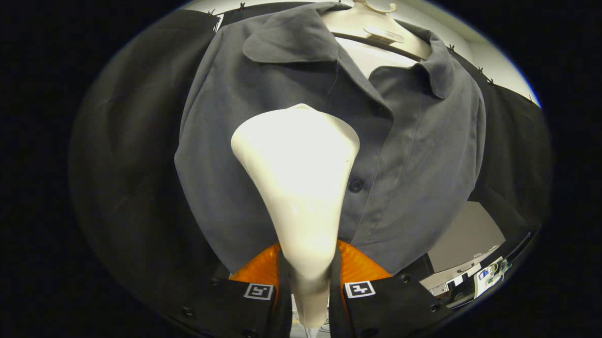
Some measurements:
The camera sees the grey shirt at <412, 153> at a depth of 15.8 cm.
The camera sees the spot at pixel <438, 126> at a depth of 14.0 cm.
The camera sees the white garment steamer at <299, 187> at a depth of 11.0 cm.
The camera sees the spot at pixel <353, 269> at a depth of 8.5 cm.
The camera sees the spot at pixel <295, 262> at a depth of 10.1 cm.
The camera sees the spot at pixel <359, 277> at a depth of 7.5 cm.
